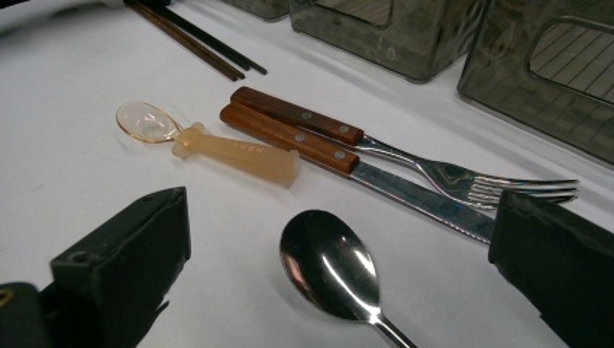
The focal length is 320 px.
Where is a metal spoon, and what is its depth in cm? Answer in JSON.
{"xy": [329, 264], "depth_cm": 12.8}
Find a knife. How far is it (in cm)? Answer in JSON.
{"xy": [348, 164], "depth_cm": 17.0}
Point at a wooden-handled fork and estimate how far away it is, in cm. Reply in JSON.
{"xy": [404, 155], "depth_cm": 17.7}
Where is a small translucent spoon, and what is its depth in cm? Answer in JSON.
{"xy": [217, 145], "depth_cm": 18.6}
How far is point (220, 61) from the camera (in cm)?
26.9
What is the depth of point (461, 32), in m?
0.221
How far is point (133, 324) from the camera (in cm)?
6.2
